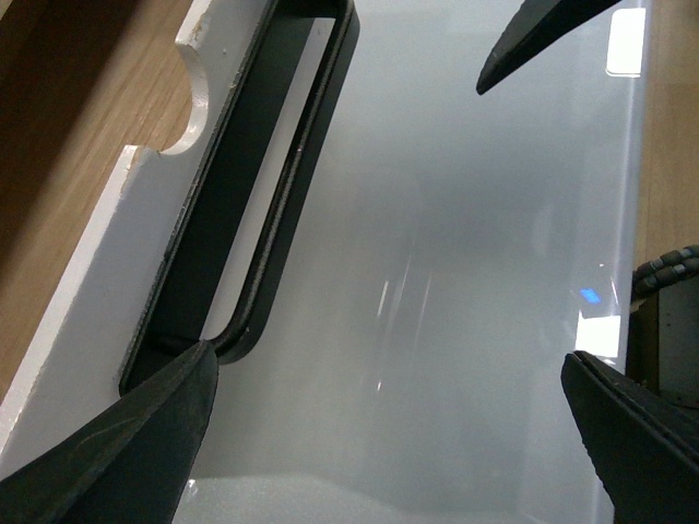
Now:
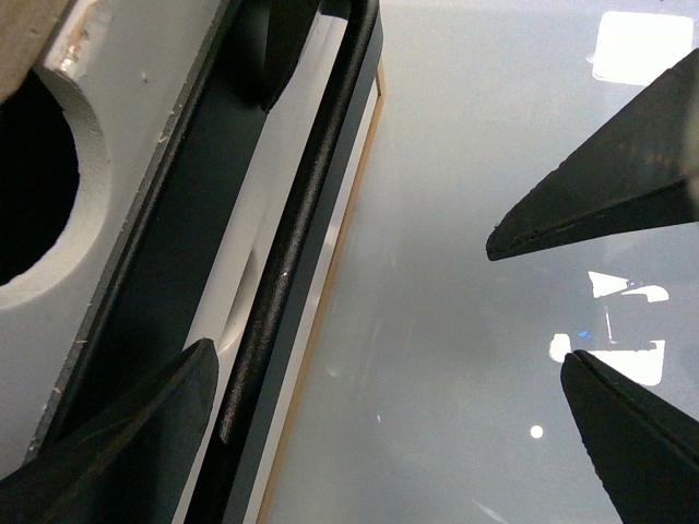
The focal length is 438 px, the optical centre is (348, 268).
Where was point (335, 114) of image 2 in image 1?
moved
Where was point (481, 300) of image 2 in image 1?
[339, 213]
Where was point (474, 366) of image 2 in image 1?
[331, 255]
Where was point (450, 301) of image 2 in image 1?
[319, 216]
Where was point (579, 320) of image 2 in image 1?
[402, 218]
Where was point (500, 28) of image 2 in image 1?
[368, 30]
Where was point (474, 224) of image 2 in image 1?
[339, 164]
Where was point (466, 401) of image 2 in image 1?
[325, 278]
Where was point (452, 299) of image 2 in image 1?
[320, 214]
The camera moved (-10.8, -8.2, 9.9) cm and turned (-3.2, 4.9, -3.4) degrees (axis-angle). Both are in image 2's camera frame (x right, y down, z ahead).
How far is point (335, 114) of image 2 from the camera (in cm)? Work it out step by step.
Match in image 1: it moved, so can't triangulate
Estimated depth: about 10.2 cm
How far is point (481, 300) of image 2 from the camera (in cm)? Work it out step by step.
Match in image 1: (339, 213)
Lens distortion: small
Corrected for the turn = (339, 213) rotated by (3.2, -4.9, 3.4) degrees = (305, 186)
Parallax in x = 305 - 481 = -176 px
Pixels from centre = 305 - 348 = -43 px
Depth = (focal length * move right - pixels from centre * move ahead) / parallax = (438 * (-10.8) - (-43) * 9.9) / (-176) = (-4730.4 - (-425.7)) / (-176) = -4304.7 / (-176) = 24.5 cm
